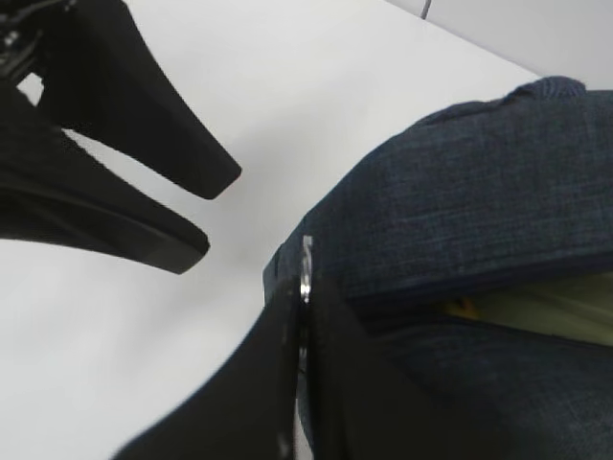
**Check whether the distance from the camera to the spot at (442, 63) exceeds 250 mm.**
yes

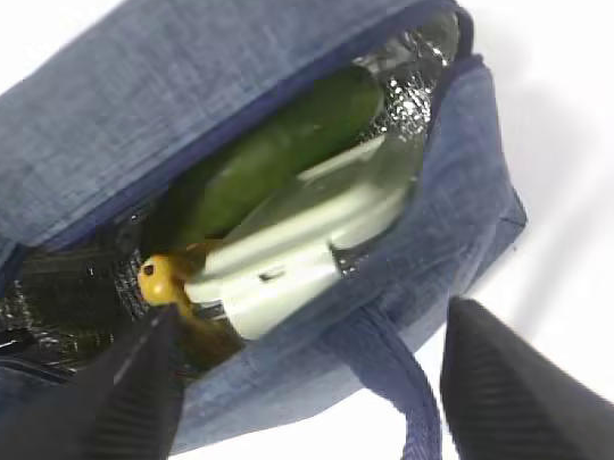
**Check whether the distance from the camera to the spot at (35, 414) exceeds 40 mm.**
yes

